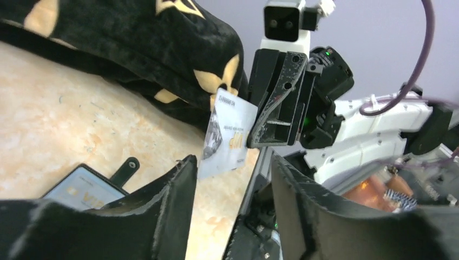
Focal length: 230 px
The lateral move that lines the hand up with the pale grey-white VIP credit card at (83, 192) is 18.4cm to the left.
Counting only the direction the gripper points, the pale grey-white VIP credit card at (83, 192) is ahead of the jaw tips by 4.3cm.
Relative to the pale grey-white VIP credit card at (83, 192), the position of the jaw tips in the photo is higher.
